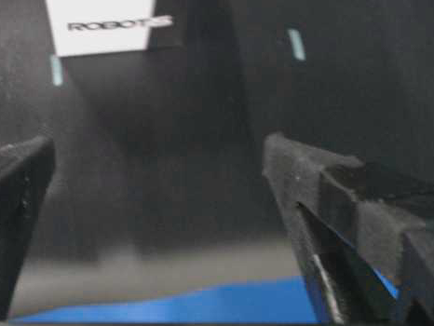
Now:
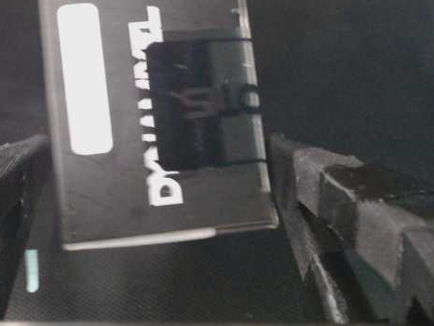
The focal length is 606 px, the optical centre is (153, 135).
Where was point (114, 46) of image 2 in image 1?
out of view
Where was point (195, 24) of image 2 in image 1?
out of view
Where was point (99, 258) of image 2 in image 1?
[86, 69]
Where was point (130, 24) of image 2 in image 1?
out of view
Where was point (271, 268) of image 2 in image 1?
[226, 73]
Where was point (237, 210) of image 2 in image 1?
out of view
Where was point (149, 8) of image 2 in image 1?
out of view
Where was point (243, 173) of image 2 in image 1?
out of view
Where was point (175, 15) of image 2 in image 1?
out of view
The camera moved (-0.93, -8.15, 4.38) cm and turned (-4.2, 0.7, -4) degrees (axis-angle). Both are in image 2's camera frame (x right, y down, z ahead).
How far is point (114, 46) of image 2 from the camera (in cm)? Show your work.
Match in image 1: out of view, so can't triangulate
Estimated depth ≈ 14.0 cm
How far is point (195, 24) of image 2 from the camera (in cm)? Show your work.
Match in image 1: out of view, so can't triangulate
Estimated depth ≈ 14.3 cm
